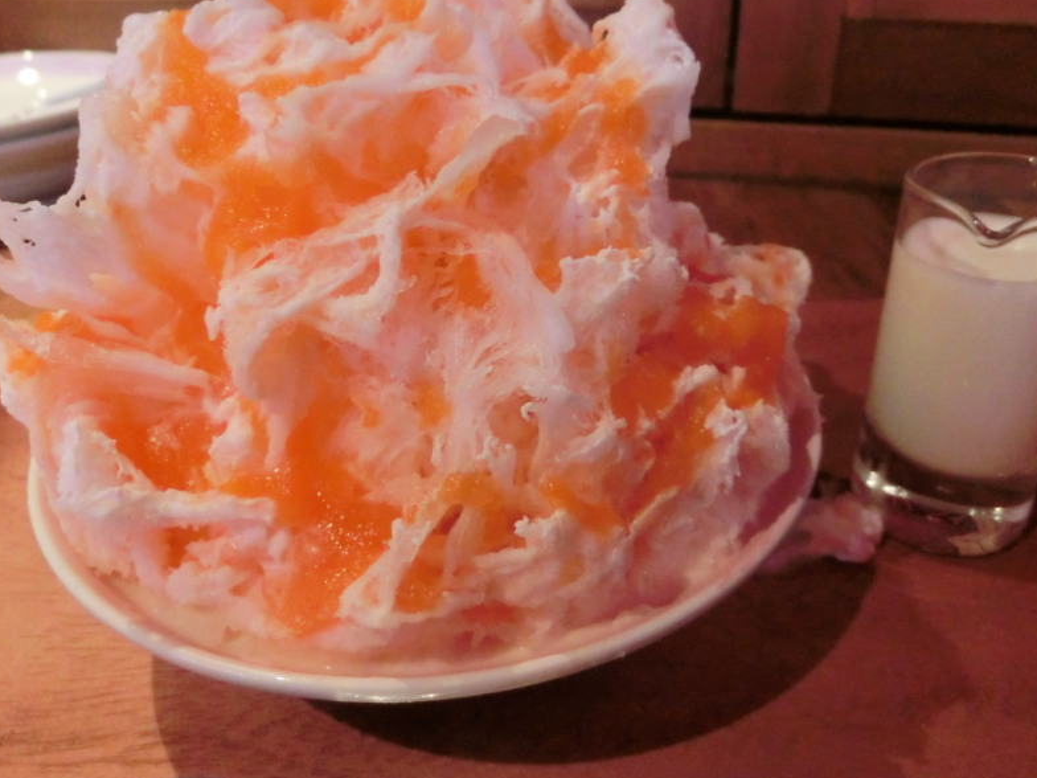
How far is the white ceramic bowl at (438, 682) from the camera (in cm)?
22.8
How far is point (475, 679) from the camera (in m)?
0.20
